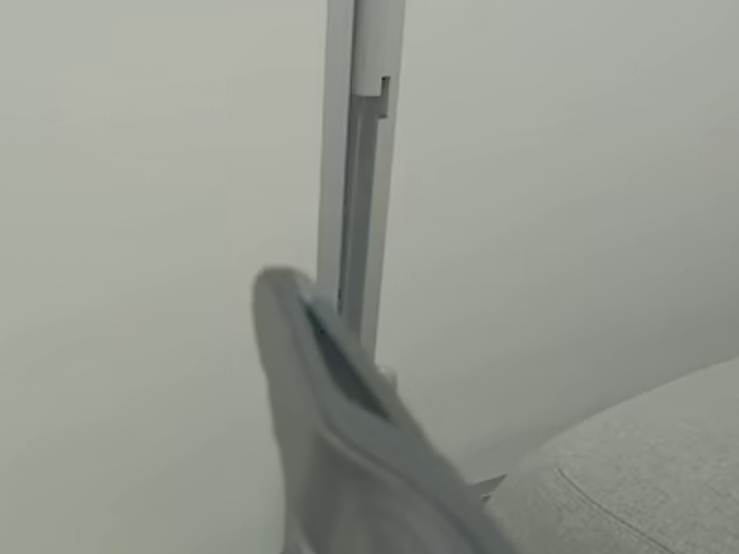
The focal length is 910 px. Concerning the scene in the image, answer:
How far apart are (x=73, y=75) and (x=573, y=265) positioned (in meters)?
0.59

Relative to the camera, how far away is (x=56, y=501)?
0.66m

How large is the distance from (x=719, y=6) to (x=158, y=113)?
0.64 m

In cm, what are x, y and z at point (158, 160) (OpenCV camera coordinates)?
(-14.6, -8.3, 63.5)

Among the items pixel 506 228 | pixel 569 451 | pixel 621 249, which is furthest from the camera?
pixel 621 249

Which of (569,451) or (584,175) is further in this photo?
(584,175)

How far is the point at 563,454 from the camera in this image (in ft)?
1.90

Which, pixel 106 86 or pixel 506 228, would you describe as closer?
pixel 106 86

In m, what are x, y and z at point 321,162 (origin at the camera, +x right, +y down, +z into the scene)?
(-0.037, -0.092, 0.740)

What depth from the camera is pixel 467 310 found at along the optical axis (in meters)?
0.91

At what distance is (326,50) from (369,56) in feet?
0.16

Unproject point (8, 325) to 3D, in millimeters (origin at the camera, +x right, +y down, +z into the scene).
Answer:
(-243, 35, 590)

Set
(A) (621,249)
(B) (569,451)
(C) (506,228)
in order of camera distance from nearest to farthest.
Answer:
1. (B) (569,451)
2. (C) (506,228)
3. (A) (621,249)

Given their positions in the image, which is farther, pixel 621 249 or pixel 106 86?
pixel 621 249

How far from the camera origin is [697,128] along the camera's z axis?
3.464 feet

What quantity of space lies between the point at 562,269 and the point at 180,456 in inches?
17.67

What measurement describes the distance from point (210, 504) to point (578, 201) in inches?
18.44

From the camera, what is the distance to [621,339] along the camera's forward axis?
1.09 metres

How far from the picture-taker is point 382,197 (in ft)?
2.61

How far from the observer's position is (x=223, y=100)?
657mm

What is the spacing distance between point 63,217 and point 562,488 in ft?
1.14

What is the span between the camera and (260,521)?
0.81 metres

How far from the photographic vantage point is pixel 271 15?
0.67 metres
